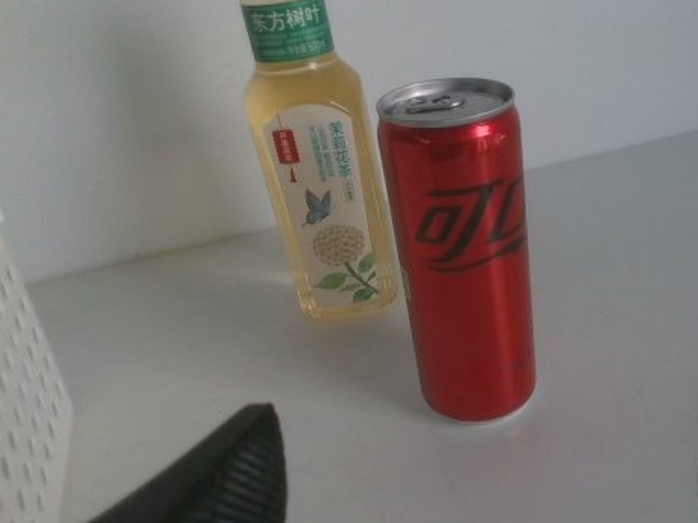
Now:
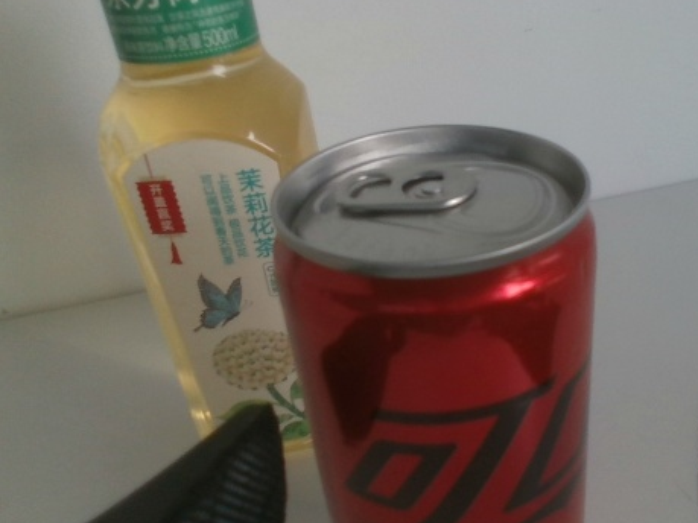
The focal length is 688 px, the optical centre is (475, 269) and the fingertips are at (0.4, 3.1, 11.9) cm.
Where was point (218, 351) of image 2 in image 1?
[316, 239]
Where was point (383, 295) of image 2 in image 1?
[428, 137]
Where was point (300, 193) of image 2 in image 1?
[388, 106]
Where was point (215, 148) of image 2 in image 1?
[316, 109]
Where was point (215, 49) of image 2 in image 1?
[313, 52]
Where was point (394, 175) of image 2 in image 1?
[428, 98]
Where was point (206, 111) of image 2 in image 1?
[309, 89]
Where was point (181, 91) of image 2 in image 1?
[294, 78]
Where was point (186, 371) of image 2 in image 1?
[294, 256]
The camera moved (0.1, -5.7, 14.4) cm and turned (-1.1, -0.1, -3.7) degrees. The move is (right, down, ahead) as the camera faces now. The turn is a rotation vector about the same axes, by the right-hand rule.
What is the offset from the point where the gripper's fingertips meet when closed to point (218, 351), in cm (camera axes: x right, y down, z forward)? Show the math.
In image 1: (316, 239)
Lens distortion: small
With the camera's turn undone = (316, 239) rotated by (1.1, 0.1, 3.7) degrees = (320, 216)
Disparity in y = 216 - 351 = -135 px
Pixels from centre = 216 - 269 = -53 px
Depth = (focal length * move down - pixels from centre * move ahead) / disparity = (688 * (-5.7) - (-53) * 14.4) / (-135) = (-3921.6 - (-763.2)) / (-135) = -3158.4 / (-135) = 23.4 cm
Right of the camera = (x - centre x) * depth / focal length = (218 - 475) * 23.4 / 688 = -8.7 cm
Down from the camera = (y - centre y) * depth / focal length = (351 - 269) * 23.4 / 688 = 2.8 cm
From the fingertips = (right, down, depth) - fingertips = (-8.7, 2.8, 23.4) - (0.4, 3.1, 11.9) = (-9.1, -0.3, 11.5) cm
Would the fingertips close on that exact spot? no
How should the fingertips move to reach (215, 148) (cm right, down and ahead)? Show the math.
In image 1: (316, 109)
Lens distortion: small
With the camera's turn undone = (316, 109) rotated by (1.1, 0.1, 3.7) degrees = (328, 85)
Disparity in x = 328 - 215 = 113 px
Pixels from centre = 328 - 475 = -147 px
Depth = (focal length * move right - pixels from centre * move ahead) / disparity = (688 * 0.1 - (-147) * 14.4) / 113 = (68.8 - (-2116.8)) / 113 = 2185.6 / 113 = 19.3 cm
Right of the camera = (x - centre x) * depth / focal length = (215 - 475) * 19.3 / 688 = -7.3 cm
Down from the camera = (y - centre y) * depth / focal length = (148 - 269) * 19.3 / 688 = -3.4 cm
From the fingertips = (right, down, depth) - fingertips = (-7.3, -3.4, 19.3) - (0.4, 3.1, 11.9) = (-7.7, -6.5, 7.4) cm
Would the fingertips close on that exact spot? no
